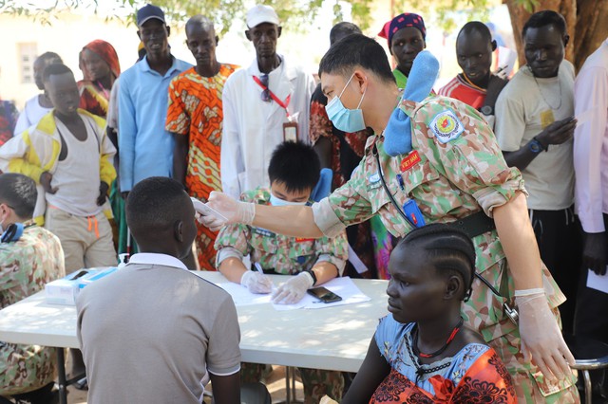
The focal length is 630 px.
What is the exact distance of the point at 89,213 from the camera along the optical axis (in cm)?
437

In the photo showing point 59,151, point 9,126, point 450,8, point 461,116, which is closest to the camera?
point 461,116

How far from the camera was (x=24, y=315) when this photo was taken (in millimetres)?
2732

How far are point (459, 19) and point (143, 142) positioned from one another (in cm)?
575

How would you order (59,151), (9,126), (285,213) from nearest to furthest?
(285,213), (59,151), (9,126)

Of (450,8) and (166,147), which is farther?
(450,8)

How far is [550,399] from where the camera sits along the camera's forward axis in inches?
76.6

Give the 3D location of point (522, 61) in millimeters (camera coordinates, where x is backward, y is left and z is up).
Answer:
(-4949, -1711, 1102)

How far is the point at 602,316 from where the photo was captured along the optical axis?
133 inches

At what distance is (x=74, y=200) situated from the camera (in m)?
4.32

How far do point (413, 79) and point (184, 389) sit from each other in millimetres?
1220

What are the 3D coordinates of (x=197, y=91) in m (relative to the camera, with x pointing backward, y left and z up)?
(-4.38, 0.74, 0.77)

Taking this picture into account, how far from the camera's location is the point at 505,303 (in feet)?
6.45

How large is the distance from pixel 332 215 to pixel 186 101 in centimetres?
222

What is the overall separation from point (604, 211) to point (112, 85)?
148 inches

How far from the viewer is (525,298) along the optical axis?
1.84m

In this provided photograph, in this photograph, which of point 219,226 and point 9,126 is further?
point 9,126

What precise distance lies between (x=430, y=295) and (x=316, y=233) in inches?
35.2

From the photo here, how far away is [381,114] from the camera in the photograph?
2160 millimetres

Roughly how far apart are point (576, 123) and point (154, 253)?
231 cm

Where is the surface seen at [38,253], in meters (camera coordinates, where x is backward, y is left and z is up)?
(-3.12, 1.31, -0.26)

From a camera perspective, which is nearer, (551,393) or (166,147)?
(551,393)

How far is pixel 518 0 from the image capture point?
13.1ft
